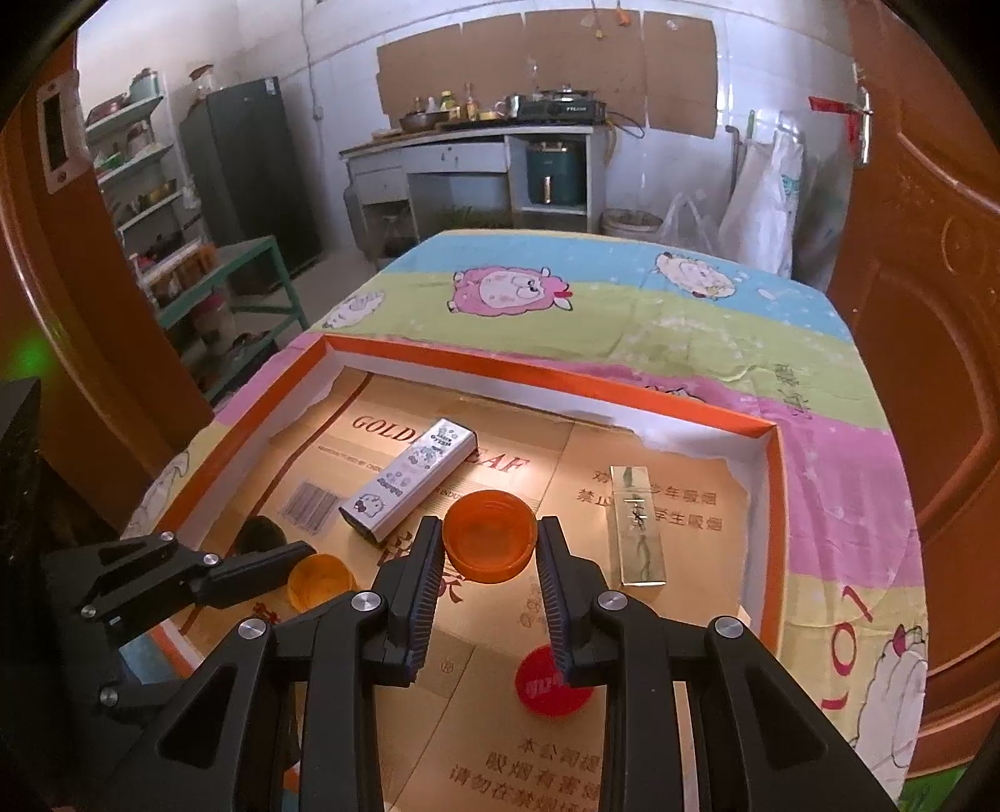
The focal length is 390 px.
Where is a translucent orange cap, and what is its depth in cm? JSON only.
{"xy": [491, 531], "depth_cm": 12.0}
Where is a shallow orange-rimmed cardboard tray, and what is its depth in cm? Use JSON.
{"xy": [460, 739], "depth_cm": 11.1}
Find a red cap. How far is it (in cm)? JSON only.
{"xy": [543, 692], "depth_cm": 11.1}
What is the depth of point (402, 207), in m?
1.65
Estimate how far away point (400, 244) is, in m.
1.83
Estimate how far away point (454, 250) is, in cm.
43.8
